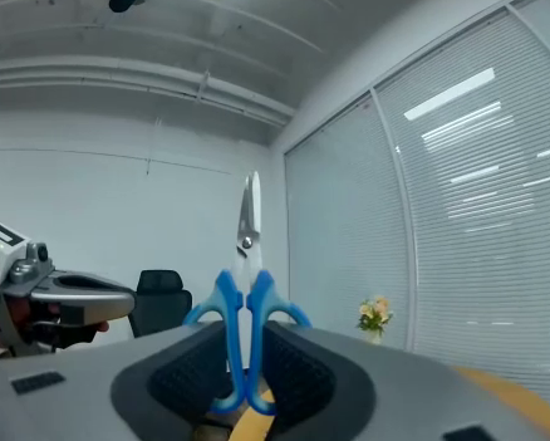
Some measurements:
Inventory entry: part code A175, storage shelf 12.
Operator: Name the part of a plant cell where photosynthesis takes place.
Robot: The chloroplast
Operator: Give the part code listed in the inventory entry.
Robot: The part code listed is A175.
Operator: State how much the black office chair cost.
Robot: I can't tell from the photo what the chair cost.
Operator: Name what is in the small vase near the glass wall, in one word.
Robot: Flowers
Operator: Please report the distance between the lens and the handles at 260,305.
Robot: 0.3ft
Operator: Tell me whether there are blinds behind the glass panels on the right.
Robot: Yes, there are blinds across the glass panels on the right.
